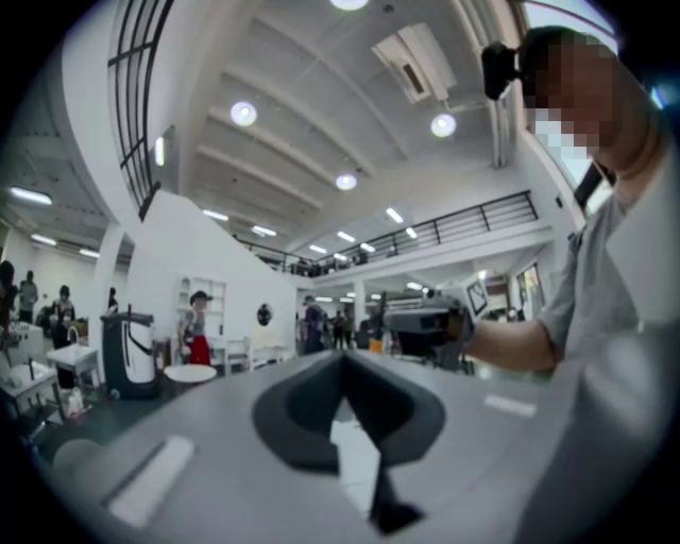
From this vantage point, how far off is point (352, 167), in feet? I'd say 17.5 feet.
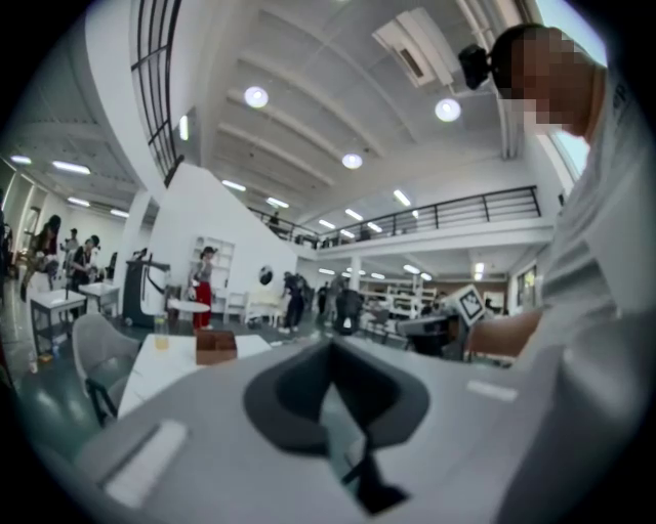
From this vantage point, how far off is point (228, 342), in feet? I'd say 2.1 feet.
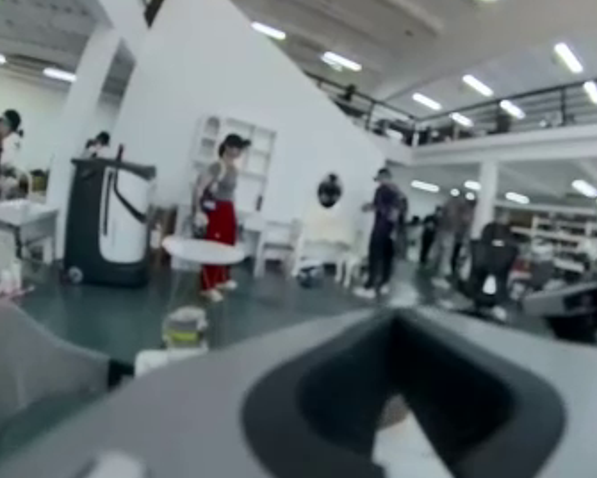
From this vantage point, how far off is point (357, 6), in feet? I'd say 16.9 feet.
